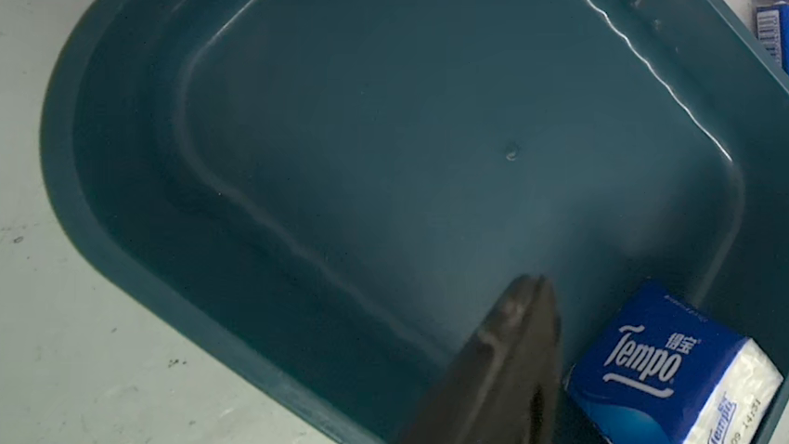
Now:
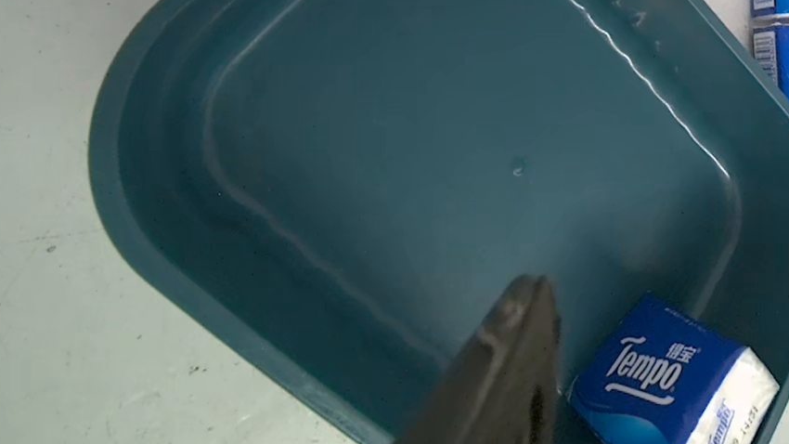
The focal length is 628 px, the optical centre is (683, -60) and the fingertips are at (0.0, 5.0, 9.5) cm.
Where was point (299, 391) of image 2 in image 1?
[275, 391]
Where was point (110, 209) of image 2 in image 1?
[66, 203]
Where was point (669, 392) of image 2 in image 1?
[669, 384]
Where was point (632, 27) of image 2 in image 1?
[630, 6]
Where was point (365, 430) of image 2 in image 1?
[347, 431]
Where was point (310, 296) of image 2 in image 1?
[293, 287]
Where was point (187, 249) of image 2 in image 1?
[157, 241]
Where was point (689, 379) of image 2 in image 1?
[689, 371]
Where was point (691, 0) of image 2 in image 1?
out of view
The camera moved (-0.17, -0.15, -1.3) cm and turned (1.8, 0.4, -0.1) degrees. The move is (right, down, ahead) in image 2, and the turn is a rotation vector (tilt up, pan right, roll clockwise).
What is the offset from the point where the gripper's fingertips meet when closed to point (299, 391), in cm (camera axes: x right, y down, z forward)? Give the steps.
Match in image 1: (275, 391)
Lens distortion: small
Without the rotation = (275, 391) rotated by (-1.8, -0.4, 0.1) degrees = (258, 423)
Shift in x = 258 - 299 = -41 px
Pixels from centre = 258 - 683 = -425 px
Depth = (focal length * move right - pixels from centre * move ahead) / shift = (628 * (-0.17) - (-425) * (-1.3)) / (-41) = (-106.76 - 552.5) / (-41) = -659.26 / (-41) = 16.1 cm
Right of the camera ~ -10.0 cm
Down from the camera ~ 10.9 cm
From the fingertips = (right, down, depth) - fingertips = (-10.0, 10.9, 16.1) - (0.0, 5.0, 9.5) = (-10.0, 5.9, 6.6) cm
Between the fingers? no
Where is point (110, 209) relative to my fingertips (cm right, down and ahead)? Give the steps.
Match in image 1: (66, 203)
Lens distortion: small
Without the rotation = (66, 203) rotated by (-1.8, -0.4, 0.1) degrees = (48, 227)
Shift in x = 48 - 110 = -62 px
Pixels from centre = 48 - 683 = -635 px
Depth = (focal length * move right - pixels from centre * move ahead) / shift = (628 * (-0.17) - (-635) * (-1.3)) / (-62) = (-106.76 - 825.5) / (-62) = -932.26 / (-62) = 15.0 cm
Right of the camera ~ -13.8 cm
Down from the camera ~ 6.0 cm
From the fingertips = (right, down, depth) - fingertips = (-13.8, 6.0, 15.0) - (0.0, 5.0, 9.5) = (-13.8, 1.0, 5.5) cm
Between the fingers? no
